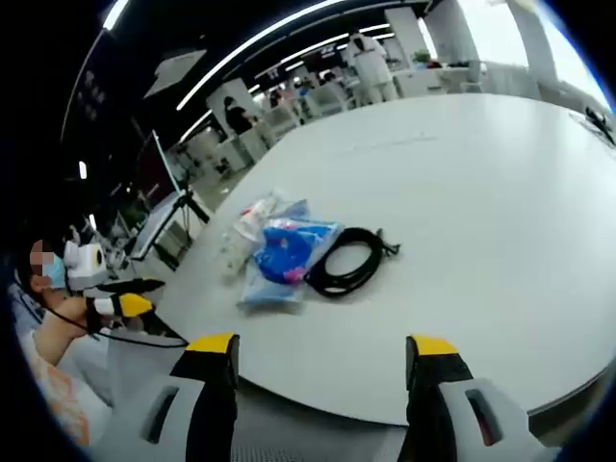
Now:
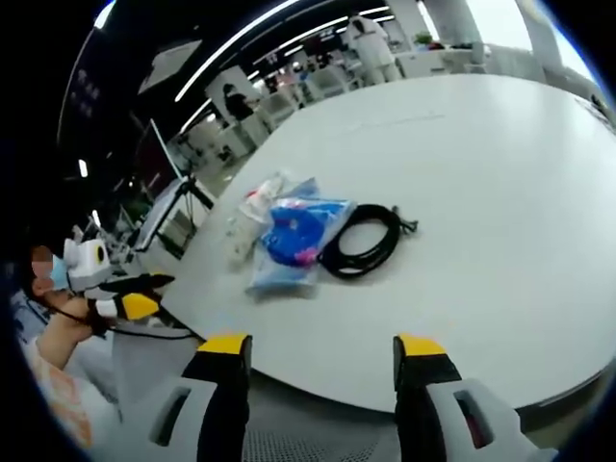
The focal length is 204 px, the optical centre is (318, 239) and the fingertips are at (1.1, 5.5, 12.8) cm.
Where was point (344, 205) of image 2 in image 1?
[331, 228]
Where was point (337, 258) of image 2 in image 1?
[323, 278]
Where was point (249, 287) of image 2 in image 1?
[240, 301]
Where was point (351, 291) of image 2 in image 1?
[335, 308]
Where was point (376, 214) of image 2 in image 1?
[362, 237]
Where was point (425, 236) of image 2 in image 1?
[407, 258]
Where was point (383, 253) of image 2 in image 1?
[365, 274]
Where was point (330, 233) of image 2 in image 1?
[317, 254]
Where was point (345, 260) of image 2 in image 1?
[330, 280]
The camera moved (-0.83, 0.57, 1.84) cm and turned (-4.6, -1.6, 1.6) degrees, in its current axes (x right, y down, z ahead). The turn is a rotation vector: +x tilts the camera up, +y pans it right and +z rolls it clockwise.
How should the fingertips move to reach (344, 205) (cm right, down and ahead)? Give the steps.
In image 1: (331, 228)
Lens distortion: small
Corrected for the turn = (331, 228) rotated by (4.6, 1.6, -1.6) degrees = (336, 211)
Disparity in x = 336 - 344 = -8 px, too small to triangulate
Estimated depth: about 25.8 cm
Right of the camera = (x - centre x) * depth / focal length = (344 - 318) * 25.8 / 204 = 3.3 cm
Down from the camera = (y - centre y) * depth / focal length = (205 - 239) * 25.8 / 204 = -4.3 cm
From the fingertips = (right, down, depth) - fingertips = (3.3, -4.3, 25.8) - (1.1, 5.5, 12.8) = (2.2, -9.8, 13.0) cm
Between the fingers? no
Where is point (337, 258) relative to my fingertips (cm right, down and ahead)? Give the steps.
In image 1: (323, 278)
Lens distortion: small
Corrected for the turn = (323, 278) rotated by (4.6, 1.6, -1.6) degrees = (329, 261)
Disparity in x = 329 - 337 = -8 px, too small to triangulate
Estimated depth: about 25.3 cm
Right of the camera = (x - centre x) * depth / focal length = (337 - 318) * 25.3 / 204 = 2.4 cm
Down from the camera = (y - centre y) * depth / focal length = (258 - 239) * 25.3 / 204 = 2.4 cm
From the fingertips = (right, down, depth) - fingertips = (2.4, 2.4, 25.3) - (1.1, 5.5, 12.8) = (1.3, -3.1, 12.5) cm
Between the fingers? no
